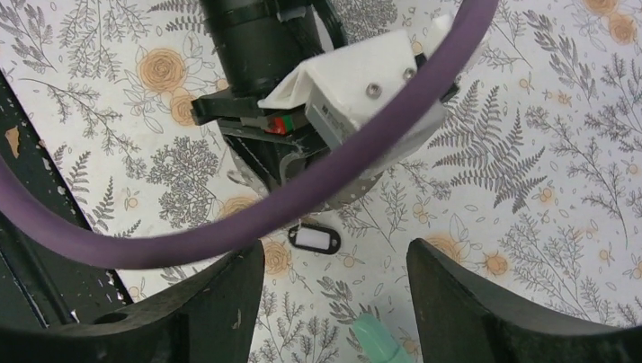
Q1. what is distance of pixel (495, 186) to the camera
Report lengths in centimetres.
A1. 34.9 cm

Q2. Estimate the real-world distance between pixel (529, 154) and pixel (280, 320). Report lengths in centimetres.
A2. 27.0 cm

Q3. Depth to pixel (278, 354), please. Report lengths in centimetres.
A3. 31.7 cm

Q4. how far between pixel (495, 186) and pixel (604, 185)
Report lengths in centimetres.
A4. 11.0 cm

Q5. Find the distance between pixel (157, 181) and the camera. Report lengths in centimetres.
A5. 33.2 cm

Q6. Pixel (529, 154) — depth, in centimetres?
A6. 35.5 cm

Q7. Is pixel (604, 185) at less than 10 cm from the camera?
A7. no

